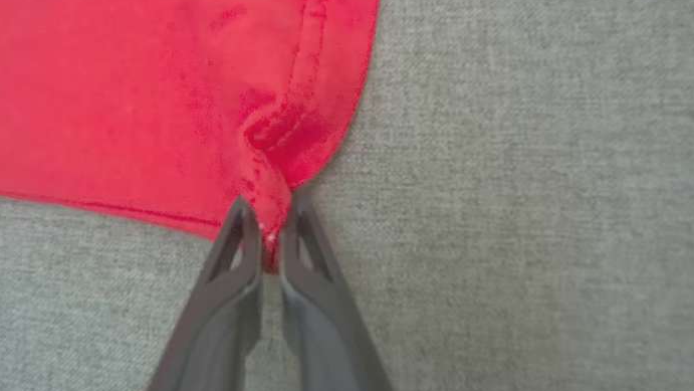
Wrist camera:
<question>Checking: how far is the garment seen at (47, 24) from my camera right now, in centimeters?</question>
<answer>roughly 12.2 centimeters</answer>
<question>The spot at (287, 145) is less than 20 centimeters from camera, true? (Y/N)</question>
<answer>Y</answer>
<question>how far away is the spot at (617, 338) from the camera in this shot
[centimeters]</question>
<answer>roughly 9.5 centimeters</answer>
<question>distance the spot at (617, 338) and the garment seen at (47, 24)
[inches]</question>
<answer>roughly 5.9 inches</answer>
